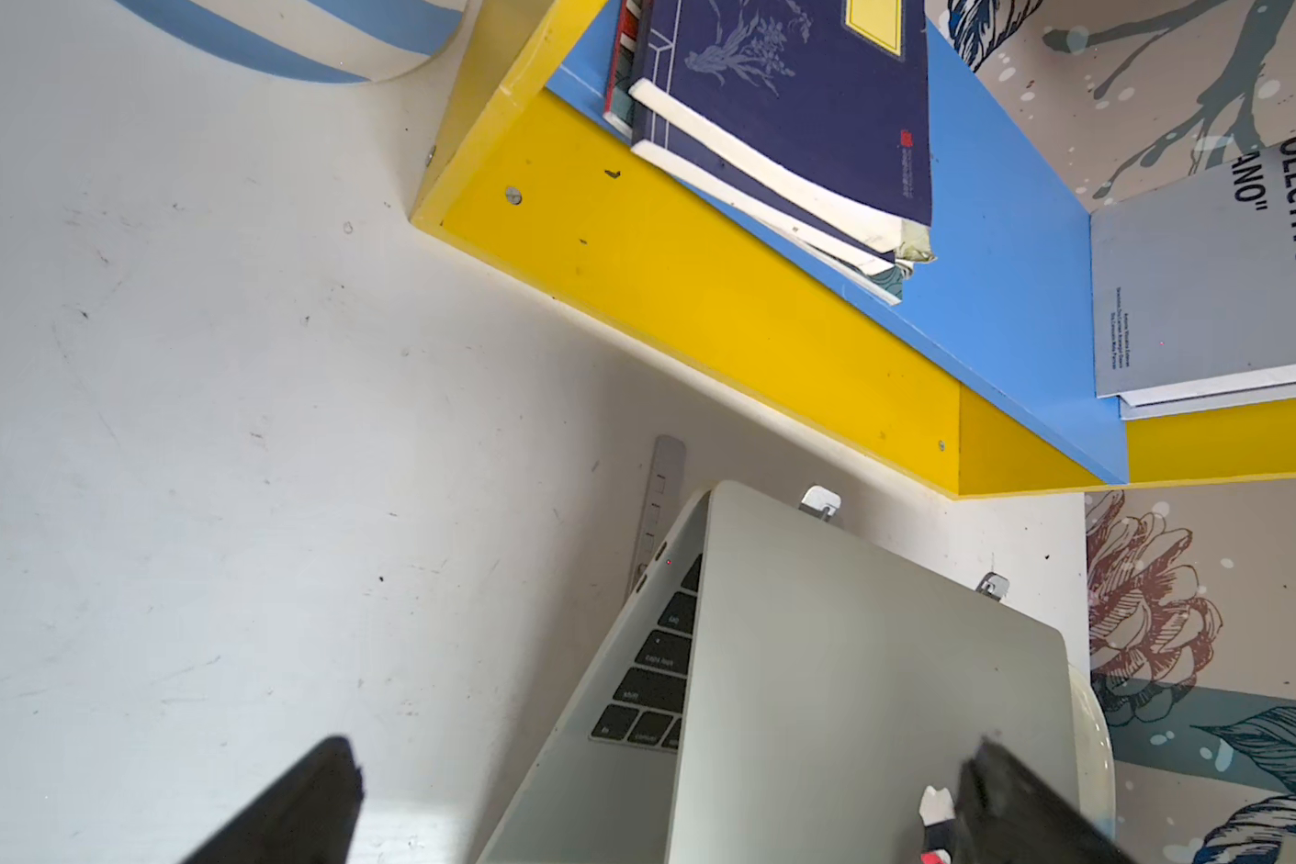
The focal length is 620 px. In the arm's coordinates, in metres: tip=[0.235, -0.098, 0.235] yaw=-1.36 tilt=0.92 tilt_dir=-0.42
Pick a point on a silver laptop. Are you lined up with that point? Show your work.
Silver laptop: pixel (560, 841)
Spot straight below the gripper: (348, 639)
Gap right in the picture: about 0.088 m
Gap up in the picture: about -0.083 m
Picture right, in the arm's axes = (cos(yaw), sin(yaw)) = (cos(-1.36), sin(-1.36)) = (0.209, -0.978)
Picture up, in the arm's axes = (-sin(yaw), cos(yaw)) = (0.978, 0.209)
Move = gap right * picture right + gap up * picture up = 0.088 * (0.209, -0.978) + (-0.083) * (0.978, 0.209) = (-0.063, -0.103) m
Target = tip + move = (0.235, -0.098) + (-0.063, -0.103) = (0.172, -0.201) m
Distance to move = sqrt((-0.063)^2 + (-0.103)^2) = 0.121 m
Lined up (within 0.02 m)? 0.121 >= 0.02, so no
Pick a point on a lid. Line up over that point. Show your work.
Lid: pixel (828, 738)
Spot straight below the gripper: (348, 639)
Gap right in the picture: about 0.148 m
Gap up in the picture: about -0.033 m
Picture right, in the arm's axes = (cos(yaw), sin(yaw)) = (cos(-1.36), sin(-1.36)) = (0.209, -0.978)
Picture up, in the arm's axes = (-sin(yaw), cos(yaw)) = (0.978, 0.209)
Move = gap right * picture right + gap up * picture up = 0.148 * (0.209, -0.978) + (-0.033) * (0.978, 0.209) = (-0.001, -0.152) m
Target = tip + move = (0.235, -0.098) + (-0.001, -0.152) = (0.234, -0.250) m
Distance to move = sqrt((-0.001)^2 + (-0.152)^2) = 0.152 m
Lined up already (within 0.02 m)? 0.152 >= 0.02, so no
